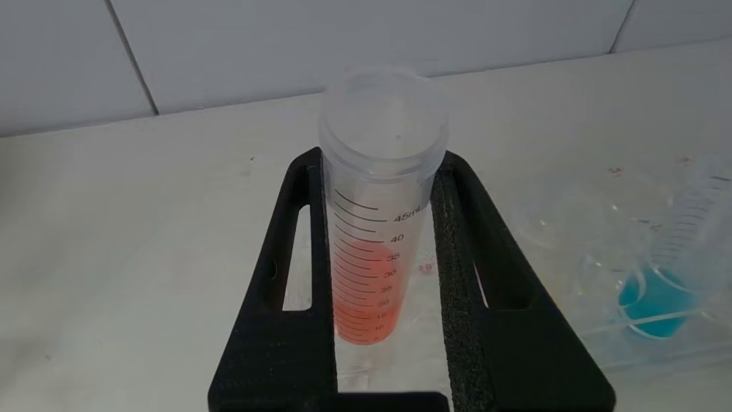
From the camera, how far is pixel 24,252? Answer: 300 millimetres
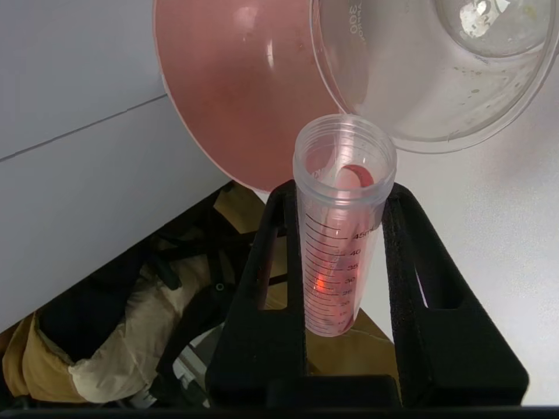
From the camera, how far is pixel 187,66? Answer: 272 millimetres
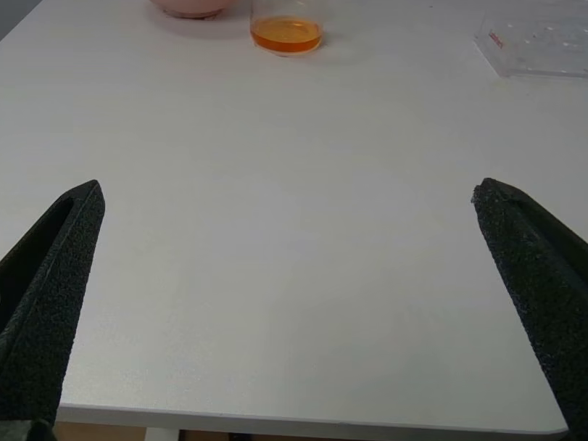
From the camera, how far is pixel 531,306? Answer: 102 millimetres
